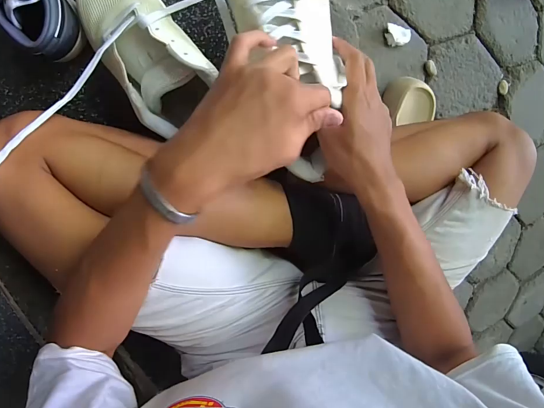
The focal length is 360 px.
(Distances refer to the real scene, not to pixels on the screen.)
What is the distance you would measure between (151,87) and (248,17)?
12.3 centimetres

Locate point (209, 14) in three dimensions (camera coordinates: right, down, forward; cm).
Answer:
(-7.7, -24.0, 40.8)

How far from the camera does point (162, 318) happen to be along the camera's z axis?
36.4 centimetres

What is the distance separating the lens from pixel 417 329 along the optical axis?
0.374m

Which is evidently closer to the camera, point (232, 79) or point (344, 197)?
point (232, 79)

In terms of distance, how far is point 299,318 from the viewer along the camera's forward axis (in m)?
0.369

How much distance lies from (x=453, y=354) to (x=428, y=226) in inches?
6.29

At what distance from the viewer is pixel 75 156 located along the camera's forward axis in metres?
0.289

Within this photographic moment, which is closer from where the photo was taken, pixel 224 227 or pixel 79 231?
pixel 79 231

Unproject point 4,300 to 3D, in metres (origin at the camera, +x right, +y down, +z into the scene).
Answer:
(-0.344, 0.137, 0.362)

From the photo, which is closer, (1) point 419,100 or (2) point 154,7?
(2) point 154,7

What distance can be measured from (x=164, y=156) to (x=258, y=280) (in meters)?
0.224

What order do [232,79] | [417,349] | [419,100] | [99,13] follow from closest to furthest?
1. [232,79]
2. [99,13]
3. [417,349]
4. [419,100]

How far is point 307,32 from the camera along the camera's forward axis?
1.034ft

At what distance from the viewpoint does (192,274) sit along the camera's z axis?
14.16 inches

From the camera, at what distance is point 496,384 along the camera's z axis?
26.4cm

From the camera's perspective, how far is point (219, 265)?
38.9cm

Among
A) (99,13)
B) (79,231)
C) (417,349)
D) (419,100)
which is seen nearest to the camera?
(79,231)

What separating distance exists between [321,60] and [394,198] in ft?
0.507

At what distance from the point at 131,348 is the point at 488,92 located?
0.905 meters

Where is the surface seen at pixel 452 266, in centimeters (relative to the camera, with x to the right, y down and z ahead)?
(23.2, 8.4, 41.7)

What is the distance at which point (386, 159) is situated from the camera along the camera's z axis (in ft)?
1.164

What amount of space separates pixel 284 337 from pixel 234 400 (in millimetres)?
101
